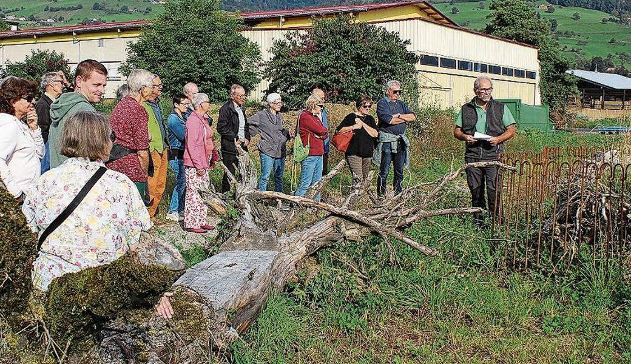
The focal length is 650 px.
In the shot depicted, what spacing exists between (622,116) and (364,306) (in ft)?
29.7

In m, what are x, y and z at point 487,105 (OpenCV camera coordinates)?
(2.06, -0.92, 7.79)

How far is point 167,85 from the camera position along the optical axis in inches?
1019

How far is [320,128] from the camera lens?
9.23 metres

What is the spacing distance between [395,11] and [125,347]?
3489cm

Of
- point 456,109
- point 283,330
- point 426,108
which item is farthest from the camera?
point 456,109

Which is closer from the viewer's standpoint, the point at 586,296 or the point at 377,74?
the point at 586,296

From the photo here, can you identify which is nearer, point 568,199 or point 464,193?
point 568,199

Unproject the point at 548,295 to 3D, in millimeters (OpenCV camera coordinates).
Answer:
(2005, 978, 5574)

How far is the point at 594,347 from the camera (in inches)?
185

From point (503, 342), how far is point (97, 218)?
118 inches

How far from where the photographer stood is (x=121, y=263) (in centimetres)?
300

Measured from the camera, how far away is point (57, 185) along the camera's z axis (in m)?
3.54

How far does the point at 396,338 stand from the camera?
4.89 m

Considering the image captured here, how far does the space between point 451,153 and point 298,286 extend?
9.85m

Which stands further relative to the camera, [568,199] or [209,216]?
[209,216]

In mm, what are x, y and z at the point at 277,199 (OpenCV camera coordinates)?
(-353, 166, 6031)

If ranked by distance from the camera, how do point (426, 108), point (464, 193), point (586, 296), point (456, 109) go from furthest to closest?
point (456, 109), point (426, 108), point (464, 193), point (586, 296)

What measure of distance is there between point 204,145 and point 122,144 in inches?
66.5

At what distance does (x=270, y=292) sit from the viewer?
4875mm

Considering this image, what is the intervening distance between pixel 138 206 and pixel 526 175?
4.39 metres

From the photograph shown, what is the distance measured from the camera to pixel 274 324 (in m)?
4.61

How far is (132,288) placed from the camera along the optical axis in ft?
9.85
